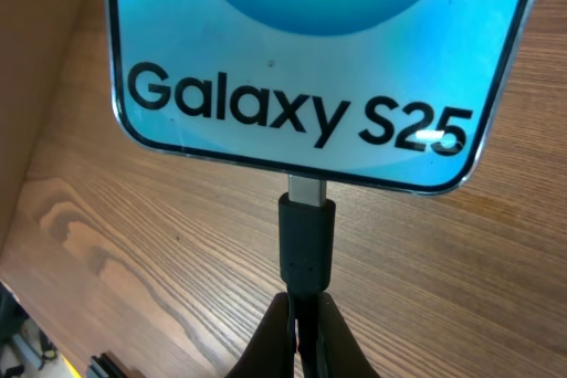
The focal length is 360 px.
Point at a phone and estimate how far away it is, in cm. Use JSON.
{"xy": [327, 80], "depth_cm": 6.0}
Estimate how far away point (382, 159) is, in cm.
6.5
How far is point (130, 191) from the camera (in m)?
0.534
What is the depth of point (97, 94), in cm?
62.7
